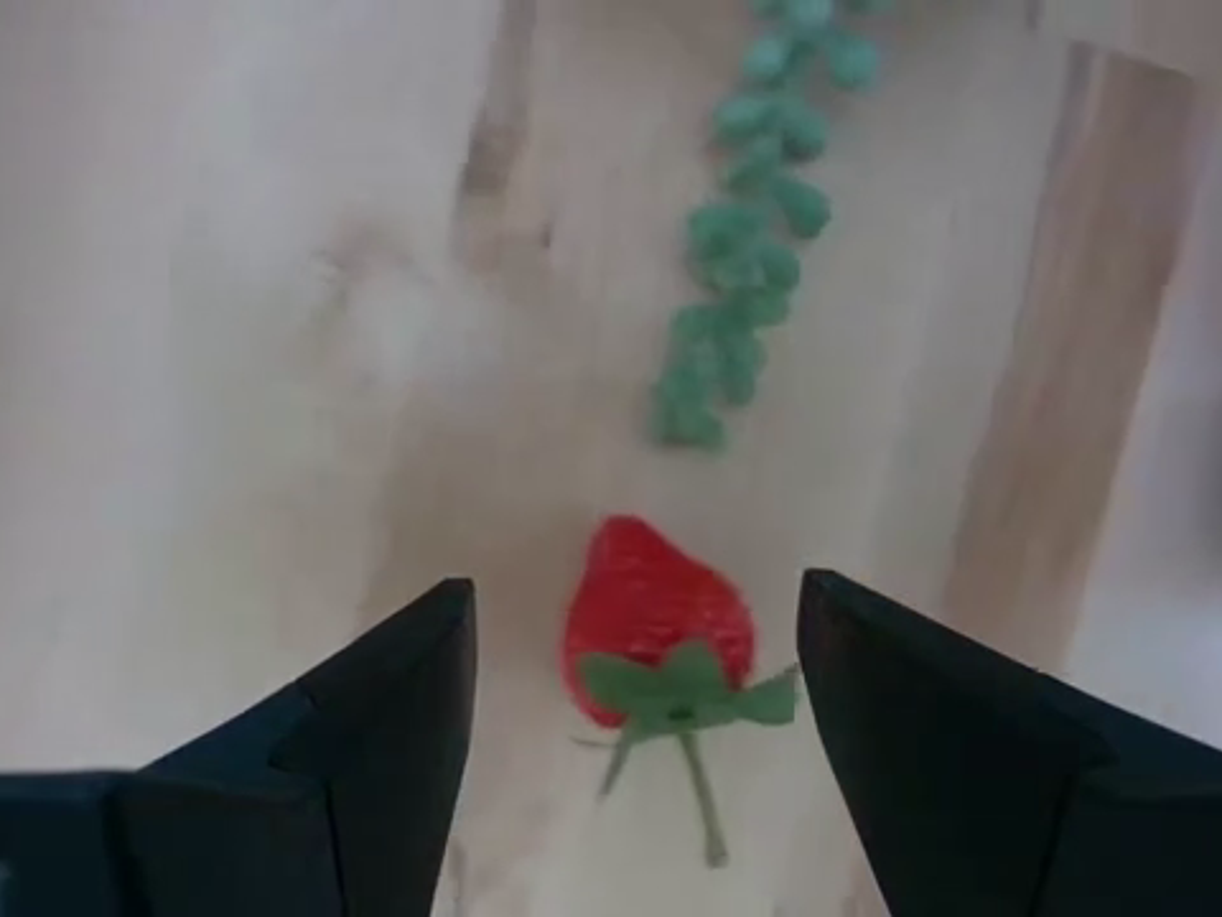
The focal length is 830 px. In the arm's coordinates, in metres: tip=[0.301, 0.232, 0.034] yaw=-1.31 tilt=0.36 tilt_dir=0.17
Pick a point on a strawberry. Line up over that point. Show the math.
Strawberry: at (660, 622)
Spot straight below the gripper: (621, 591)
Offset right in the picture: about 0.005 m
Offset up in the picture: about -0.003 m
Picture right, in the arm's axes = (cos(yaw), sin(yaw)) = (cos(-1.31), sin(-1.31)) = (0.258, -0.966)
Picture up, in the arm's axes = (-sin(yaw), cos(yaw)) = (0.966, 0.258)
Move = offset right * picture right + offset up * picture up = 0.005 * (0.258, -0.966) + (-0.003) * (0.966, 0.258) = (-0.002, -0.006) m
Target = tip + move = (0.301, 0.232) + (-0.002, -0.006) = (0.299, 0.226) m
Length of the move = sqrt((-0.002)^2 + (-0.006)^2) = 0.006 m
Lined up already (within 0.02 m)? 0.006 < 0.02, so yes
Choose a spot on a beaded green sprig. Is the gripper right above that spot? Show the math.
Beaded green sprig: at (767, 215)
Spot straight below the gripper: (621, 591)
Offset right in the picture: about 0.026 m
Offset up in the picture: about 0.063 m
Picture right, in the arm's axes = (cos(yaw), sin(yaw)) = (cos(-1.31), sin(-1.31)) = (0.258, -0.966)
Picture up, in the arm's axes = (-sin(yaw), cos(yaw)) = (0.966, 0.258)
Move = offset right * picture right + offset up * picture up = 0.026 * (0.258, -0.966) + 0.063 * (0.966, 0.258) = (0.068, -0.009) m
Target = tip + move = (0.301, 0.232) + (0.068, -0.009) = (0.369, 0.223) m
Length of the move = sqrt(0.068^2 + (-0.009)^2) = 0.069 m
Lined up (within 0.02 m)? 0.069 >= 0.02, so no
